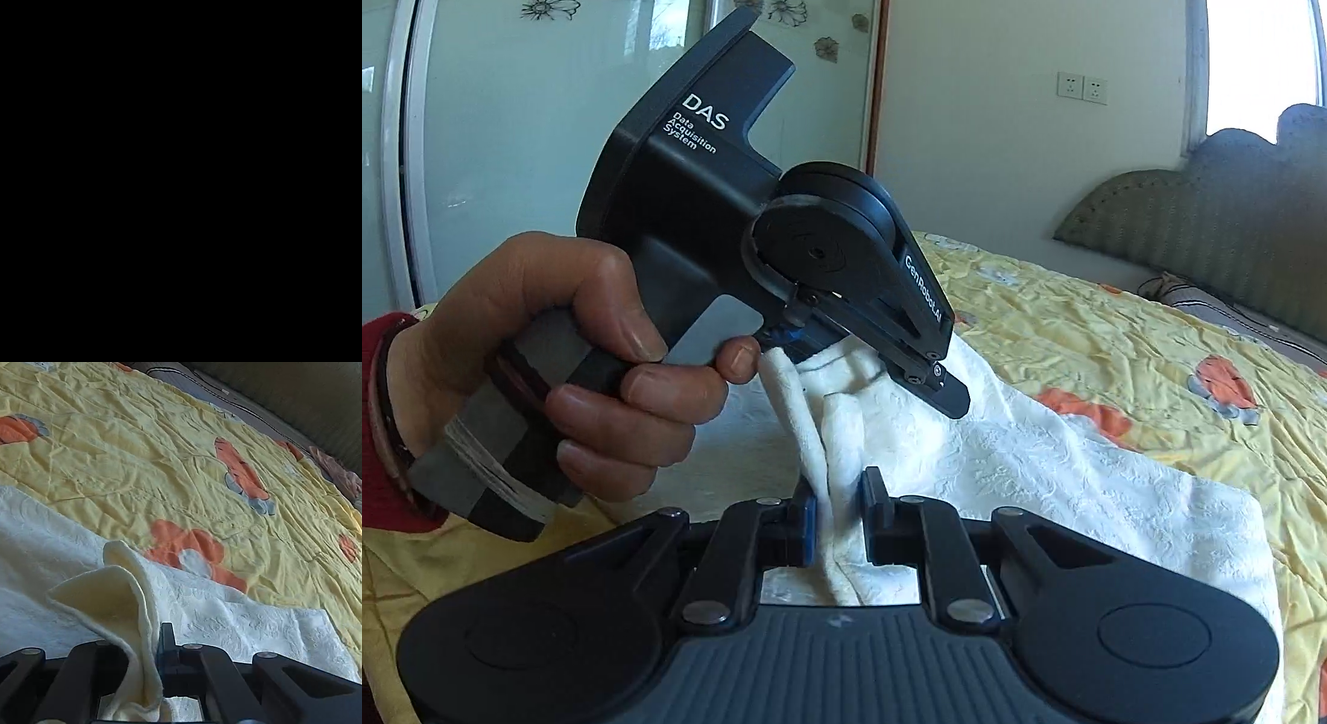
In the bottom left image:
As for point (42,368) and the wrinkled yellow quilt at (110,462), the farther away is point (42,368).
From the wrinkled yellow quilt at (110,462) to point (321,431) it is one thousand seven hundred eighty millimetres.
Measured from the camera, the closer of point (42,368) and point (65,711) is point (65,711).
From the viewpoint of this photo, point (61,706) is sixty-three millimetres away.
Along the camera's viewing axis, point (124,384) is five hundred twenty-eight millimetres out.
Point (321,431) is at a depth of one thousand seven hundred sixty-three millimetres.
